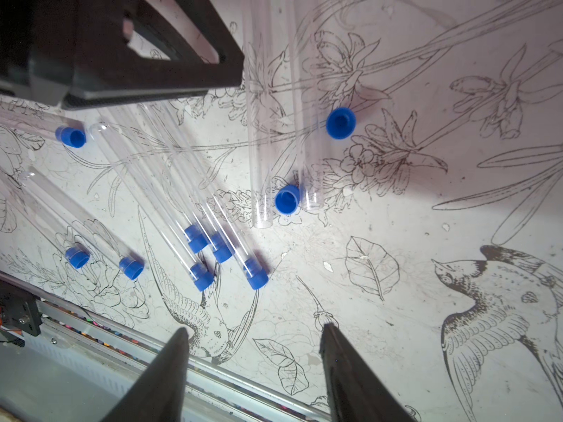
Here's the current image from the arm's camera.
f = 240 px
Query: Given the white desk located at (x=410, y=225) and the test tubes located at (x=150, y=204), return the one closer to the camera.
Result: The nearer one is the white desk.
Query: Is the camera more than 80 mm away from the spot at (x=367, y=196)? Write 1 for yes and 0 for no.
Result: 1
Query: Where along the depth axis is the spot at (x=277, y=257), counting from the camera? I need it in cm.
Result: About 19.0 cm from the camera.
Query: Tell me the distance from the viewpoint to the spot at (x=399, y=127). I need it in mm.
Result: It's roughly 143 mm from the lens.
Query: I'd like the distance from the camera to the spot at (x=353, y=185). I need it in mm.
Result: 159 mm.
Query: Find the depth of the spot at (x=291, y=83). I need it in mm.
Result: Depth: 146 mm.
